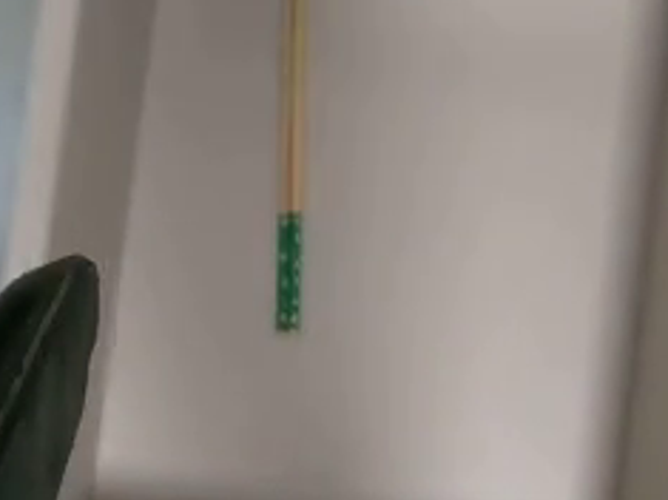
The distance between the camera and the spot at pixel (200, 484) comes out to 57.8 cm.
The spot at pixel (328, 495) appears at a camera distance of 57.6 cm.
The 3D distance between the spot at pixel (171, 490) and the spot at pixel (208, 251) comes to 15.0 cm.
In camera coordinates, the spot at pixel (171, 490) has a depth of 57.8 cm.
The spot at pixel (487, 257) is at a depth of 58.0 cm.
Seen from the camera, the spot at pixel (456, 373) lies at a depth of 57.7 cm.
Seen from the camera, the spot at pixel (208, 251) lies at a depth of 58.6 cm.
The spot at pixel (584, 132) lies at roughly 58.0 cm from the camera.
